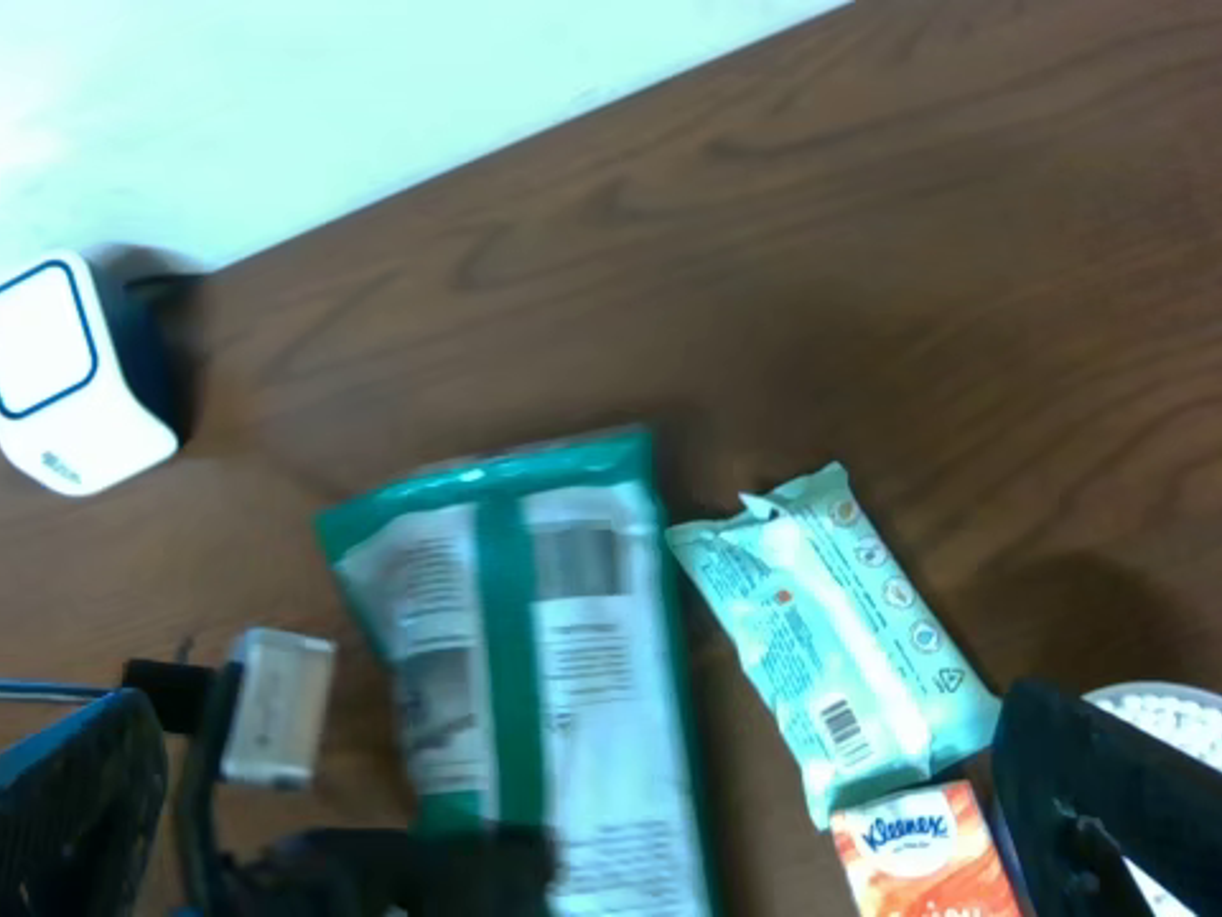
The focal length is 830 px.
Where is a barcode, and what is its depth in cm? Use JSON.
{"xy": [579, 548], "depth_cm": 36.4}
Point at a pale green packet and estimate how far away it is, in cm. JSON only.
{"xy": [879, 699], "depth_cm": 32.0}
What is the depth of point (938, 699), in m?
0.314
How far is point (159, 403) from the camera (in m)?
0.510
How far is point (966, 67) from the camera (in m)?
0.455
